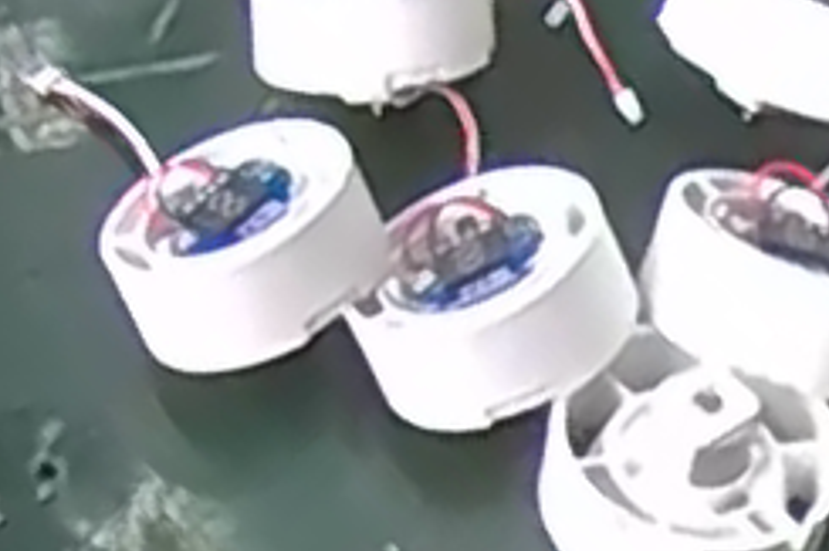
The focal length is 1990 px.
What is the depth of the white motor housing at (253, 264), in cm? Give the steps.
Edge pixels: (124, 307), (369, 186)
Physical size: about 5.6 cm
Size in pixels = sqrt((369 - 124)^2 + (307 - 186)^2) = 273 px
Distance from the camera = focal length * physical size / size in pixels = 1990 * 5.6 / 273 = 40.8 cm
